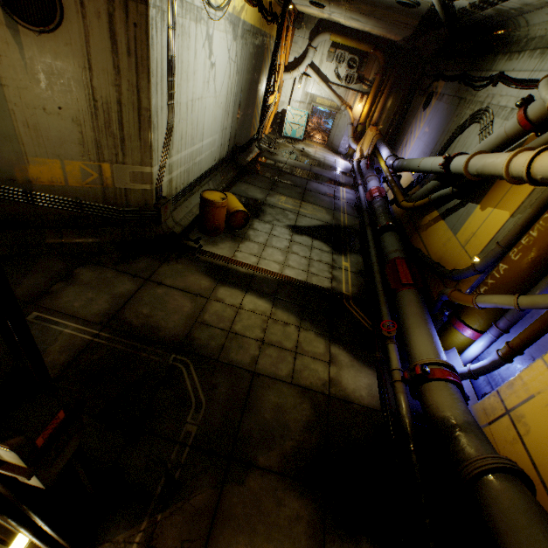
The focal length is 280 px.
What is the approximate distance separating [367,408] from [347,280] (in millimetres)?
4010

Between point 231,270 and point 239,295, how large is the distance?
976mm

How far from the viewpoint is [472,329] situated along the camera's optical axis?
20.5 feet

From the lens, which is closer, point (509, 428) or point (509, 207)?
point (509, 428)

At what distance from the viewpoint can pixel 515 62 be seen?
776 cm

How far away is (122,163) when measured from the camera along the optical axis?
626 cm

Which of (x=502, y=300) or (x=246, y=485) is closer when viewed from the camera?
(x=246, y=485)

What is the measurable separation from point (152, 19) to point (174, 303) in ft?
17.7

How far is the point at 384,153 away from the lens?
45.5 feet

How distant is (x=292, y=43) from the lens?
18759 millimetres

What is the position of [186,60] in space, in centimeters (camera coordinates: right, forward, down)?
(-205, 656, -501)

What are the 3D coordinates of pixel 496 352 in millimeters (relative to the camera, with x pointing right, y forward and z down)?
(4434, 5537, 1570)

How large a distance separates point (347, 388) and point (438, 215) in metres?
6.99

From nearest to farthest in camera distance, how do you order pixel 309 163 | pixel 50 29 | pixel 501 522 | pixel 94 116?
1. pixel 501 522
2. pixel 50 29
3. pixel 94 116
4. pixel 309 163

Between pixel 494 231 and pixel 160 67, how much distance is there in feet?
27.0

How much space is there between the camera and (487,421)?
5291 mm

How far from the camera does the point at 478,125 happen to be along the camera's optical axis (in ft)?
28.3

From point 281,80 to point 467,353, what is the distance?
20275 millimetres

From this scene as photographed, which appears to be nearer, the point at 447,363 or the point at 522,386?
the point at 522,386

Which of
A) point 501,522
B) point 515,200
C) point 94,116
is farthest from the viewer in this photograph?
point 515,200

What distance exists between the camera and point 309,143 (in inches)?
855

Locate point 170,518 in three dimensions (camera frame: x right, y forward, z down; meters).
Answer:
(-1.30, 3.56, 3.09)

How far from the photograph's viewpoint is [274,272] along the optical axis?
797cm
